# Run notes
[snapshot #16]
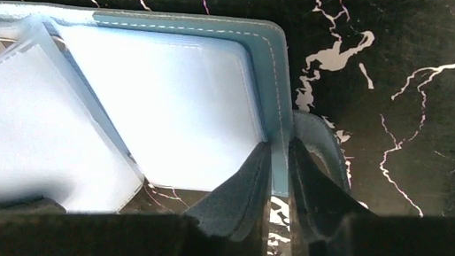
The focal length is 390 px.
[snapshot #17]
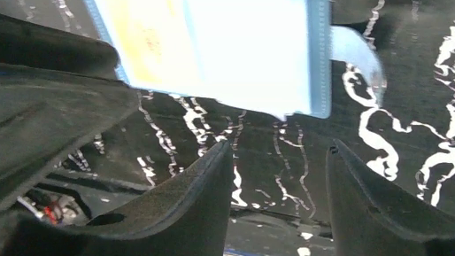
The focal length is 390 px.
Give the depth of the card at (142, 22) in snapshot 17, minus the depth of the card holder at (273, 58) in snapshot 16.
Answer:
12.2 centimetres
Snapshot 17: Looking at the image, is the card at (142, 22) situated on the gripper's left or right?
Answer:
left
